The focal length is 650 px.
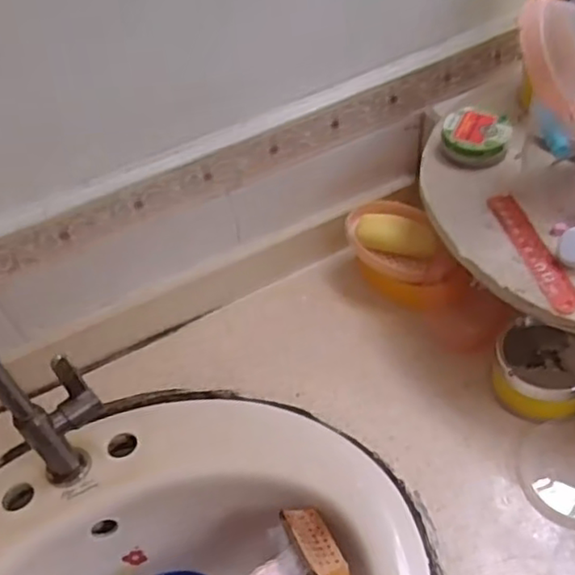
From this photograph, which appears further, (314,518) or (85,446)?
(85,446)

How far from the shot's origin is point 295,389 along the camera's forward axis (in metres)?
0.672

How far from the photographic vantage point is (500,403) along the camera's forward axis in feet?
2.037

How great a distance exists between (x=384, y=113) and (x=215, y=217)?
0.223m

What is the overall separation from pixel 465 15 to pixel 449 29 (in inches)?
0.87

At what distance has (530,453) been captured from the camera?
1.896 ft

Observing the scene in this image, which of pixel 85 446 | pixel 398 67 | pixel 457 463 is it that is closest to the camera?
pixel 457 463

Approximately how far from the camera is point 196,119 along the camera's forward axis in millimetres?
694

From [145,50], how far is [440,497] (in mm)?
498

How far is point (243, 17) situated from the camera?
26.42 inches

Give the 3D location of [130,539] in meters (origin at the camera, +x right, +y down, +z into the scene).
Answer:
(-0.154, 0.249, 0.626)

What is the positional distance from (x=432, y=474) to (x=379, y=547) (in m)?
0.090

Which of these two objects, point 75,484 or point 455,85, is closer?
point 75,484

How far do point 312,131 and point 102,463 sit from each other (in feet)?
1.330

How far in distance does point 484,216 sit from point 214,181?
27.7 cm

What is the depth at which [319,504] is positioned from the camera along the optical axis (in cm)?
57.7

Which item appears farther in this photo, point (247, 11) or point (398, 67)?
point (398, 67)

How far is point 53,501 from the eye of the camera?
23.76 inches

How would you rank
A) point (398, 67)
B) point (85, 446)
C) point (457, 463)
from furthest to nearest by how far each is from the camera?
point (398, 67) > point (85, 446) > point (457, 463)

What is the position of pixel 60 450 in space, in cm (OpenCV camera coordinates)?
(-20.3, 14.9, 59.4)

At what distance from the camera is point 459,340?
664 millimetres

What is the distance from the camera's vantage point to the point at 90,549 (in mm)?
613

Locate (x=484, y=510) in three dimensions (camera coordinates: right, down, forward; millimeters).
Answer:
(177, 200, 543)
